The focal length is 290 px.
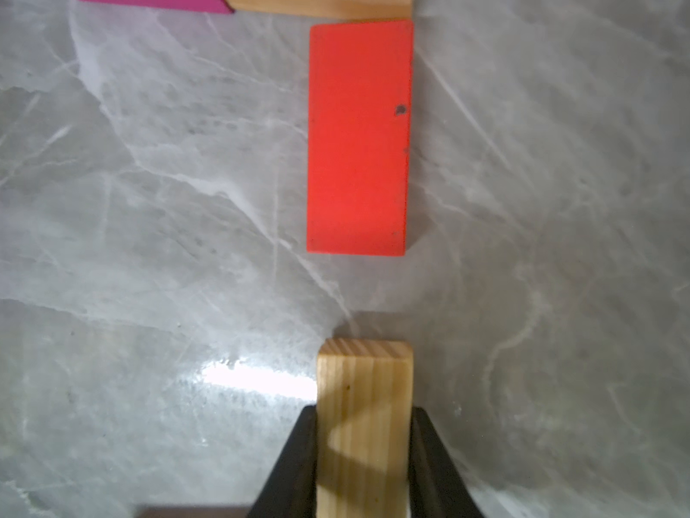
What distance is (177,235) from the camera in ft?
0.37

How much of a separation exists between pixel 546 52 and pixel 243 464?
0.17 metres

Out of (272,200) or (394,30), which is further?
(272,200)

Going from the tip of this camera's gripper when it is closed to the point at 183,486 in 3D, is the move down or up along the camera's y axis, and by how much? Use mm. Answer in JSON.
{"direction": "down", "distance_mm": 35}

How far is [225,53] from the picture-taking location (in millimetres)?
104

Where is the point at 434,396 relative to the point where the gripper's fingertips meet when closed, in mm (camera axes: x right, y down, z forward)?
(24, -6, 4)

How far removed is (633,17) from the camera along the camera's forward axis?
0.259 feet

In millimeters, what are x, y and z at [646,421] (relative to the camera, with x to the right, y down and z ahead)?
(97, 49, 87)

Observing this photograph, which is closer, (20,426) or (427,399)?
(427,399)

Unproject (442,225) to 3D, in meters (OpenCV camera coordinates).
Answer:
(0.032, -0.010, 0.094)

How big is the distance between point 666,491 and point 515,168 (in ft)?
0.36

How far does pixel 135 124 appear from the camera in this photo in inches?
4.42

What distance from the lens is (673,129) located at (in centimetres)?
7.9

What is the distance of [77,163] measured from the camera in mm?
118

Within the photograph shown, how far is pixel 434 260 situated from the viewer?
9.5 cm

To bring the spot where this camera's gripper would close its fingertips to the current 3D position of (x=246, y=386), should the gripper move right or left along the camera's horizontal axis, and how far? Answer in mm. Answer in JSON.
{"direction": "left", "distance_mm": 44}

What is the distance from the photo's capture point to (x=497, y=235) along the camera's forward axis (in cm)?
9.1

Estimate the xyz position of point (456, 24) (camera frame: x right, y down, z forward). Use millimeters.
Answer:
(35, -68, 88)

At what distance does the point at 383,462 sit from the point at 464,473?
0.04 m

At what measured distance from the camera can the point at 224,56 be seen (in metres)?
0.10

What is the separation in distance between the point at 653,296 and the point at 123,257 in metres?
0.18

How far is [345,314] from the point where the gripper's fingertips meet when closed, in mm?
34

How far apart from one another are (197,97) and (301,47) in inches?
1.60

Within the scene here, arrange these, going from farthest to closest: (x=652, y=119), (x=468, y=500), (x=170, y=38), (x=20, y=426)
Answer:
(x=20, y=426), (x=170, y=38), (x=652, y=119), (x=468, y=500)

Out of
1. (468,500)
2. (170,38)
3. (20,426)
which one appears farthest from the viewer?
(20,426)

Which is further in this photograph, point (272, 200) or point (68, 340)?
point (68, 340)

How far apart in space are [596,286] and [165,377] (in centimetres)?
15.7
